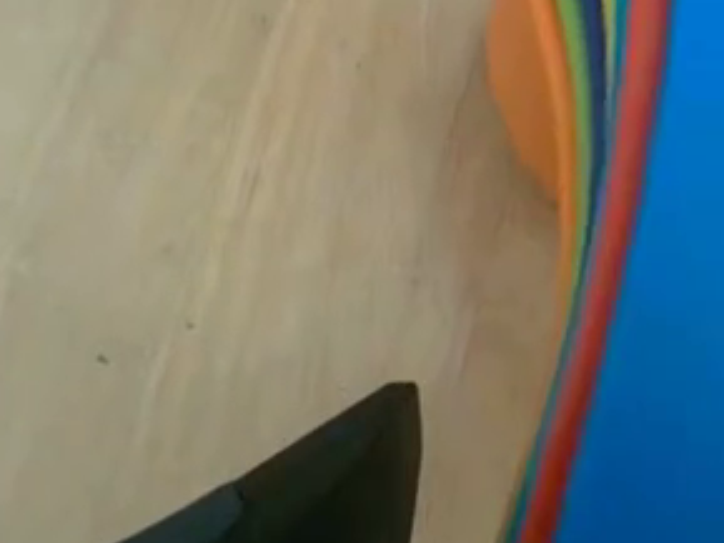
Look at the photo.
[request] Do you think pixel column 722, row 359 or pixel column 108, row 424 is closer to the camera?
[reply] pixel column 722, row 359
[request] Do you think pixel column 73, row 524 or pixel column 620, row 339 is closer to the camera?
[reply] pixel column 620, row 339
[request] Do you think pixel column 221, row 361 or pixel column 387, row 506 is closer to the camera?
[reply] pixel column 387, row 506
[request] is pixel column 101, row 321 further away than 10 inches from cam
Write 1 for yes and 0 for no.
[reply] 0
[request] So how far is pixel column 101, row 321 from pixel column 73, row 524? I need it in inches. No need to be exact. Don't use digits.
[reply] one inch
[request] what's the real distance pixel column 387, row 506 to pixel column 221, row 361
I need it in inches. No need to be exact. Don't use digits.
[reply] two inches
